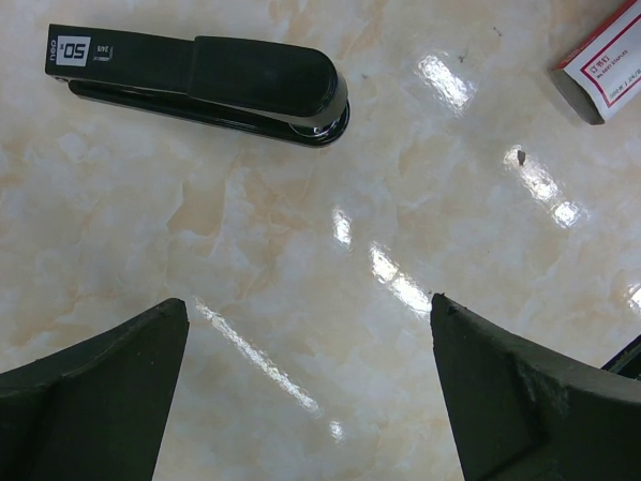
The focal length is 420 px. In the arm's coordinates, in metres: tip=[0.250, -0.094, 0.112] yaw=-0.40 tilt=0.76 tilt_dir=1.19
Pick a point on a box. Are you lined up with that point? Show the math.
Box: at (596, 77)
Spot straight below the gripper: (311, 268)
Gap right in the picture ≈ 0.148 m
Gap up in the picture ≈ 0.101 m
Picture right, in the arm's axes = (cos(yaw), sin(yaw)) = (cos(-0.40), sin(-0.40)) = (0.921, -0.389)
Picture up, in the arm's axes = (-sin(yaw), cos(yaw)) = (0.389, 0.921)
Move = gap right × picture right + gap up × picture up = 0.148 × (0.921, -0.389) + 0.101 × (0.389, 0.921) = (0.176, 0.035) m
Target = tip + move = (0.250, -0.094) + (0.176, 0.035) = (0.426, -0.059) m
Distance to move = √(0.176² + 0.035²) = 0.179 m
Lined up (within 0.02 m)? 0.179 ≥ 0.02, so no
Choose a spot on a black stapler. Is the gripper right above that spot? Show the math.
Black stapler: at (272, 90)
Spot straight below the gripper: (311, 268)
Gap right in the picture ≈ -0.014 m
Gap up in the picture ≈ 0.082 m
Picture right, in the arm's axes = (cos(yaw), sin(yaw)) = (cos(-0.40), sin(-0.40)) = (0.921, -0.389)
Picture up, in the arm's axes = (-sin(yaw), cos(yaw)) = (0.389, 0.921)
Move = gap right × picture right + gap up × picture up = -0.014 × (0.921, -0.389) + 0.082 × (0.389, 0.921) = (0.019, 0.081) m
Target = tip + move = (0.250, -0.094) + (0.019, 0.081) = (0.269, -0.013) m
Distance to move = √(0.019² + 0.081²) = 0.083 m
Lined up (within 0.02 m)? 0.083 ≥ 0.02, so no
